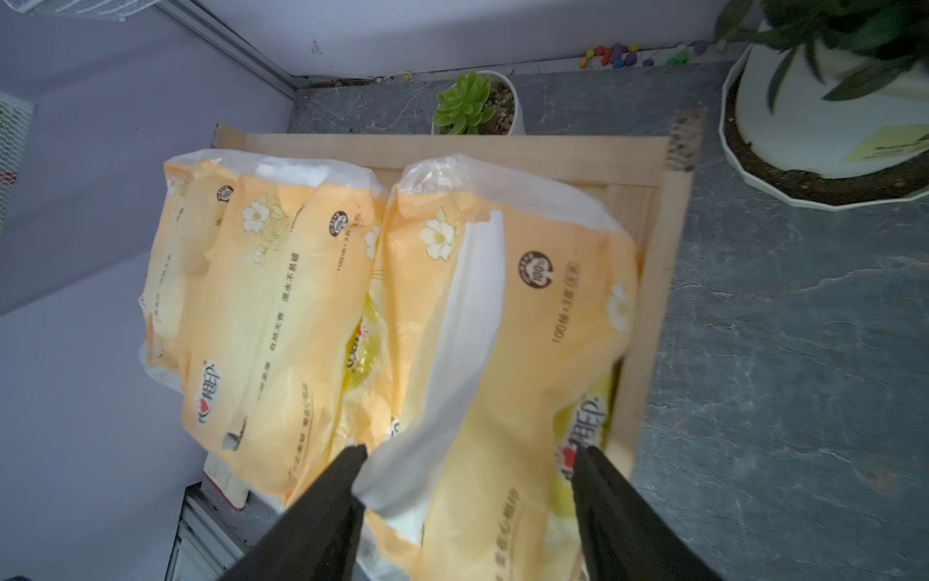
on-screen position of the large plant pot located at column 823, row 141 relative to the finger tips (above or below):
Above.
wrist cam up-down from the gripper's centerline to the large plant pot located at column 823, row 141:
70 mm up.
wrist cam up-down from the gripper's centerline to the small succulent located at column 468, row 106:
89 mm up.
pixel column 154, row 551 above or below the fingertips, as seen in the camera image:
Below.
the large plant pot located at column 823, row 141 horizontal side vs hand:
Right.
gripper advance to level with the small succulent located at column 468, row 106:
262 mm.
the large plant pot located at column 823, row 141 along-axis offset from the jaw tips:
171 mm.
